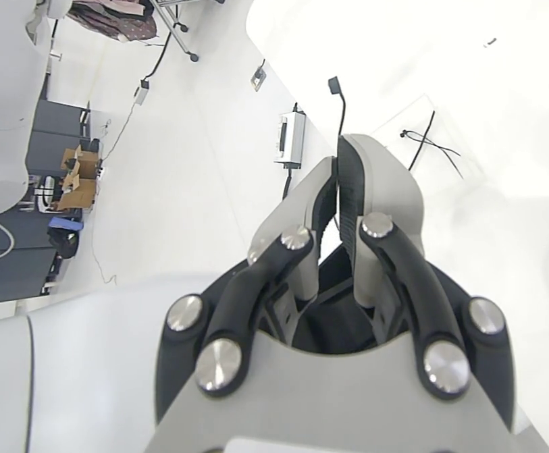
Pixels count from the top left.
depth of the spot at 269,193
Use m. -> 1.605 m
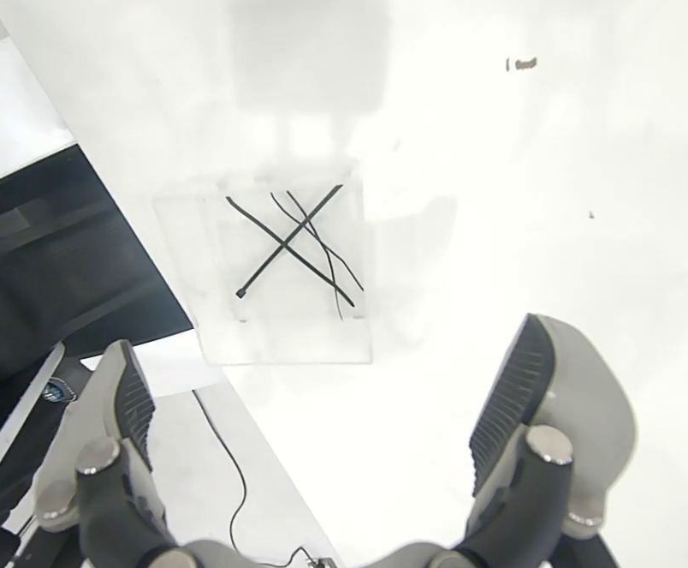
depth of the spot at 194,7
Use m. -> 0.170 m
